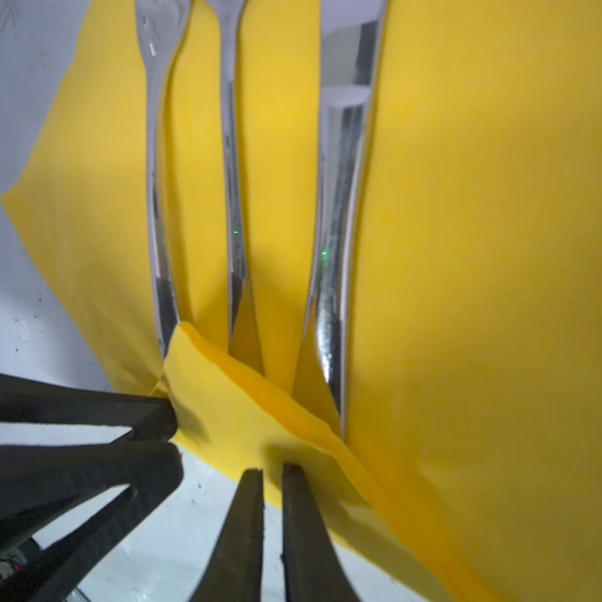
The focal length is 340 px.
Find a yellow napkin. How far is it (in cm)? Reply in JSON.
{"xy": [547, 458], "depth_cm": 6.8}
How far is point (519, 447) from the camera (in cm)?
7.0
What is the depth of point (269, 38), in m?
0.080
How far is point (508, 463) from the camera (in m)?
0.072
